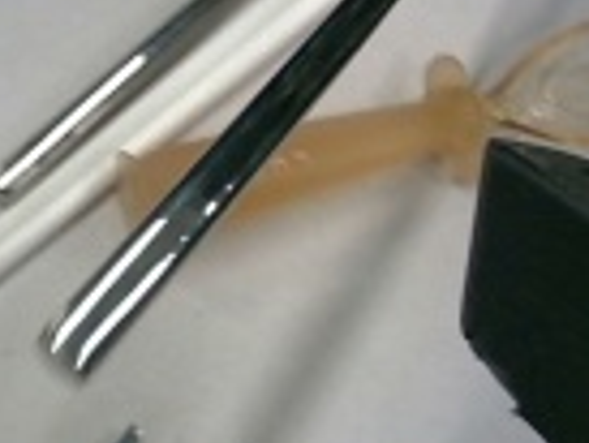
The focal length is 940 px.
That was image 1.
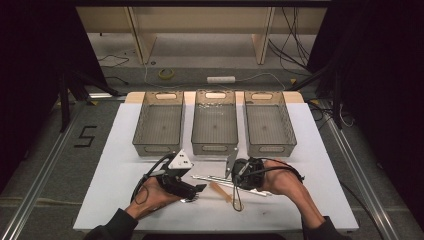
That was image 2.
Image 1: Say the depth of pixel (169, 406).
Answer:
0.180 m
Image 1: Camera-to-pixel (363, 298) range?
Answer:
0.198 m
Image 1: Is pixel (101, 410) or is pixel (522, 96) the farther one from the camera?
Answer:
Pixel (522, 96)
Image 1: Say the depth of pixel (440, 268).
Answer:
0.205 m
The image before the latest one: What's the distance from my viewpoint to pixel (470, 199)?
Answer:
0.213 m
